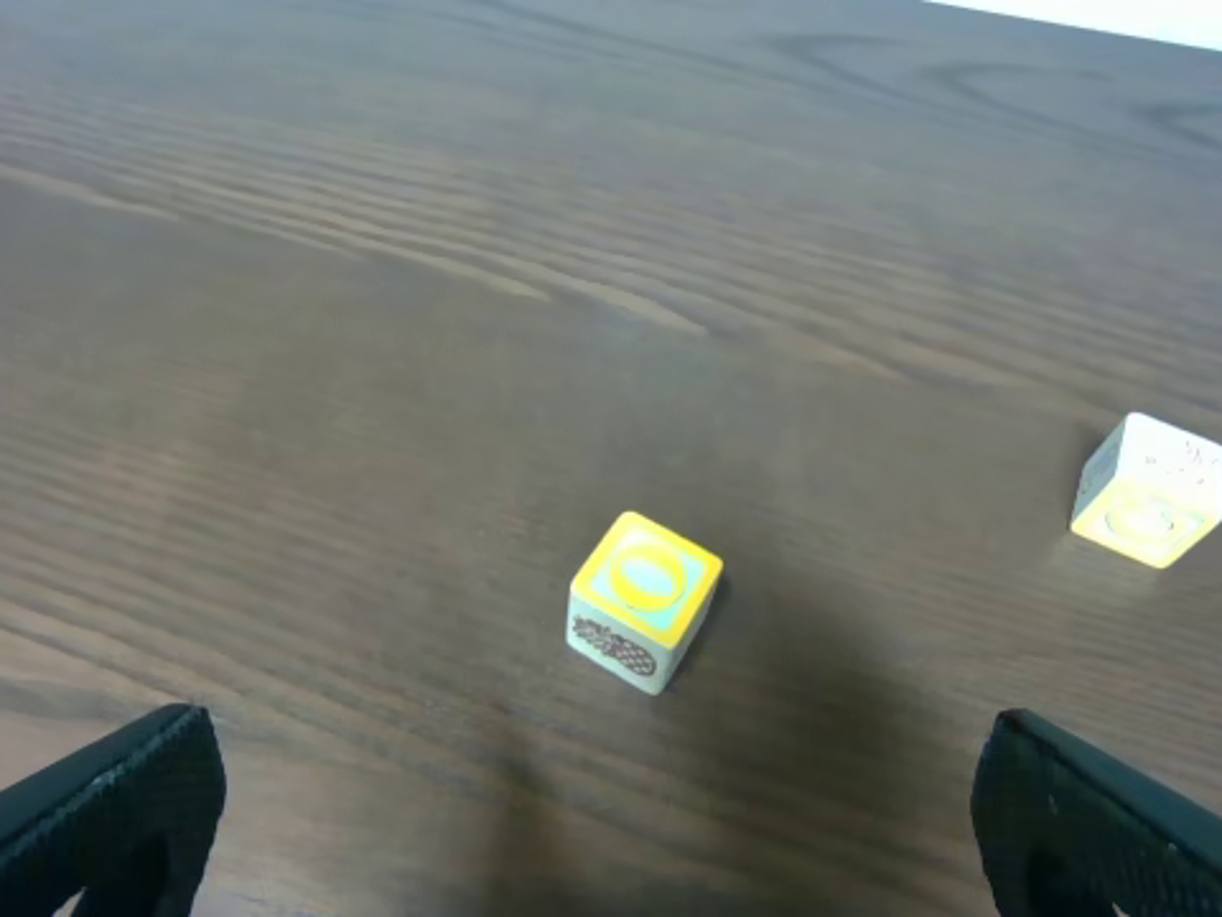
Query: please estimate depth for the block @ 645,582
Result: ~206 mm
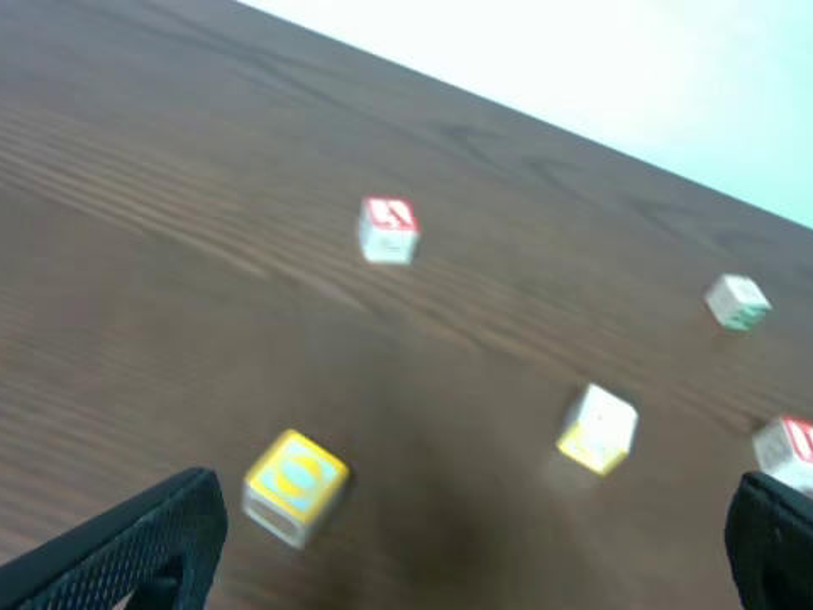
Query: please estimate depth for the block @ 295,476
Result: ~223 mm
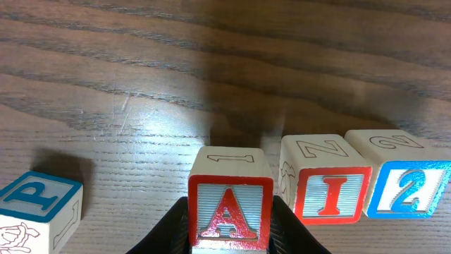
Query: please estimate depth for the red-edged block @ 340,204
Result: ~95 mm
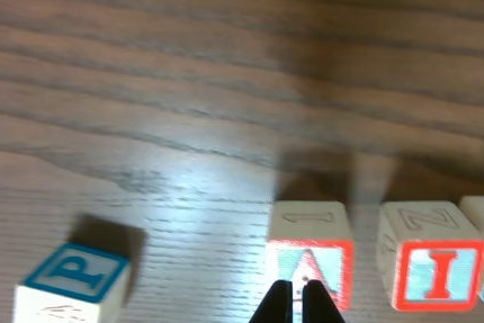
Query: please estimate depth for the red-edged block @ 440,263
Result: ~124 mm
